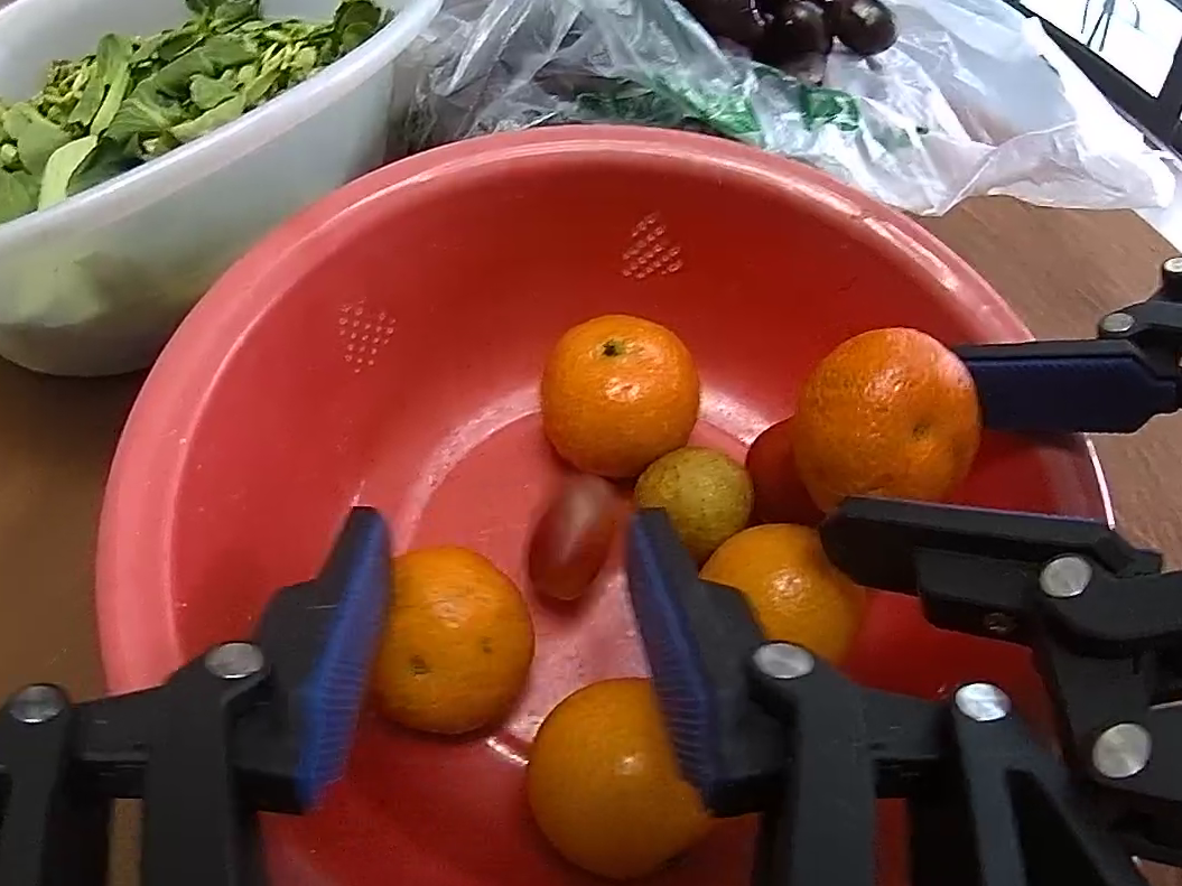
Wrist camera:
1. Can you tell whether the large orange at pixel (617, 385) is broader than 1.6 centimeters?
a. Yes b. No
a.
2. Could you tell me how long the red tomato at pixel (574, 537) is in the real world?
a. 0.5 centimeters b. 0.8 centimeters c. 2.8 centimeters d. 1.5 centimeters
c.
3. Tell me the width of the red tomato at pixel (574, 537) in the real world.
1.7 centimeters.
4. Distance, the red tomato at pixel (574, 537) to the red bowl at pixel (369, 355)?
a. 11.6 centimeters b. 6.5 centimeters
b.
